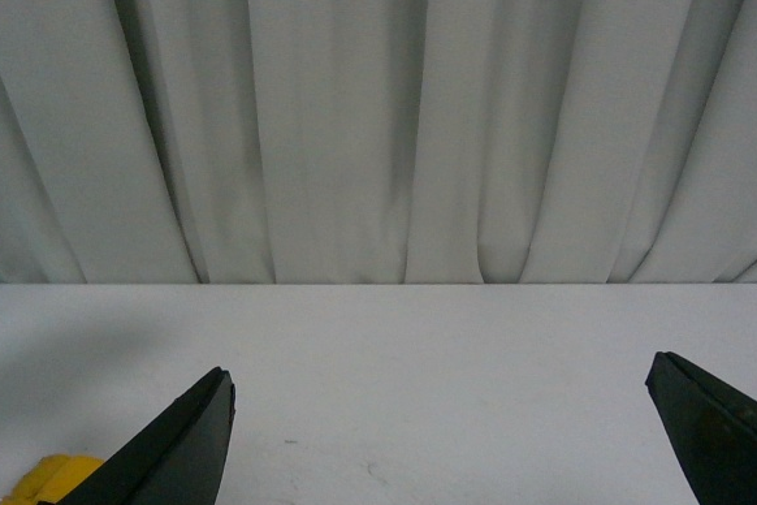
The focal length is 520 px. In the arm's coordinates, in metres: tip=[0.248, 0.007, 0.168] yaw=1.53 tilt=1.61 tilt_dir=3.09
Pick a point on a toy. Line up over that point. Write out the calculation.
Toy: pixel (40, 487)
Going straight down, the gripper lands: below the picture
Error right in the picture ≈ -0.238 m
Error up in the picture ≈ 0.155 m
Picture right, in the arm's axes = (cos(yaw), sin(yaw)) = (cos(1.53), sin(1.53)) = (0.041, 0.999)
Picture up, in the arm's axes = (-sin(yaw), cos(yaw)) = (-0.999, 0.041)
Move = error right × picture right + error up × picture up = -0.238 × (0.041, 0.999) + 0.155 × (-0.999, 0.041) = (-0.165, -0.231) m
Target = tip + move = (0.248, 0.007) + (-0.165, -0.231) = (0.083, -0.224) m
Distance to move = √((-0.165)² + (-0.231)²) = 0.284 m
Lined up to begin with (within 0.02 m)? 0.284 ≥ 0.02, so no
